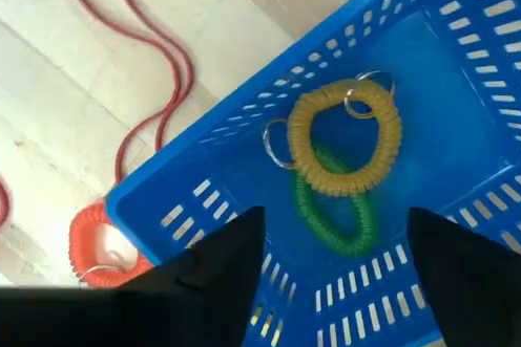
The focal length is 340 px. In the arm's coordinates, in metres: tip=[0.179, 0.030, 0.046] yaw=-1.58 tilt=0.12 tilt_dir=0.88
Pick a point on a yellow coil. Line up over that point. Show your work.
Yellow coil: pixel (333, 185)
Going straight down, the gripper lands at: (339, 176)
Offset right in the image ~ -0.003 m
Offset up in the image ~ -0.004 m
Image right, in the arm's axes = (cos(yaw), sin(yaw)) = (cos(-1.58), sin(-1.58)) = (-0.009, -1.000)
Image up, in the arm's axes = (-sin(yaw), cos(yaw)) = (1.000, -0.009)
Move = offset right * image right + offset up * image up = -0.003 * (-0.009, -1.000) + (-0.004) * (1.000, -0.009) = (-0.004, 0.003) m
New position = tip + move = (0.179, 0.030) + (-0.004, 0.003) = (0.175, 0.033) m
Length of the move = sqrt((-0.004)**2 + 0.003**2) = 0.005 m
Already lined up (within 0.02 m)? 0.005 < 0.02, so yes
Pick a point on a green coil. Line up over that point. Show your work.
Green coil: pixel (352, 244)
Going straight down, the gripper lands at: (339, 176)
Offset right in the image ~ 0.007 m
Offset up in the image ~ -0.041 m
Image right, in the arm's axes = (cos(yaw), sin(yaw)) = (cos(-1.58), sin(-1.58)) = (-0.009, -1.000)
Image up, in the arm's axes = (-sin(yaw), cos(yaw)) = (1.000, -0.009)
Move = offset right * image right + offset up * image up = 0.007 * (-0.009, -1.000) + (-0.041) * (1.000, -0.009) = (-0.041, -0.007) m
New position = tip + move = (0.179, 0.030) + (-0.041, -0.007) = (0.138, 0.023) m
Length of the move = sqrt((-0.041)**2 + (-0.007)**2) = 0.042 m
Already lined up (within 0.02 m)? 0.042 >= 0.02, so no
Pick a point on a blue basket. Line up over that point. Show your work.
Blue basket: pixel (518, 161)
Going straight down, the gripper lands at: (339, 176)
Offset right in the image ~ 0.081 m
Offset up in the image ~ 0.006 m
Image right, in the arm's axes = (cos(yaw), sin(yaw)) = (cos(-1.58), sin(-1.58)) = (-0.009, -1.000)
Image up, in the arm's axes = (-sin(yaw), cos(yaw)) = (1.000, -0.009)
Move = offset right * image right + offset up * image up = 0.081 * (-0.009, -1.000) + 0.006 * (1.000, -0.009) = (0.005, -0.081) m
New position = tip + move = (0.179, 0.030) + (0.005, -0.081) = (0.184, -0.051) m
Length of the move = sqrt(0.005**2 + (-0.081)**2) = 0.081 m
Already lined up (within 0.02 m)? 0.081 >= 0.02, so no
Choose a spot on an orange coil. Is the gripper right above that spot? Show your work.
Orange coil: pixel (90, 217)
Going straight down, the gripper lands at: (339, 176)
Offset right in the image ~ -0.135 m
Offset up in the image ~ -0.033 m
Image right, in the arm's axes = (cos(yaw), sin(yaw)) = (cos(-1.58), sin(-1.58)) = (-0.009, -1.000)
Image up, in the arm's axes = (-sin(yaw), cos(yaw)) = (1.000, -0.009)
Move = offset right * image right + offset up * image up = -0.135 * (-0.009, -1.000) + (-0.033) * (1.000, -0.009) = (-0.032, 0.135) m
New position = tip + move = (0.179, 0.030) + (-0.032, 0.135) = (0.147, 0.165) m
Length of the move = sqrt((-0.032)**2 + 0.135**2) = 0.139 m
Lined up (within 0.02 m)? 0.139 >= 0.02, so no
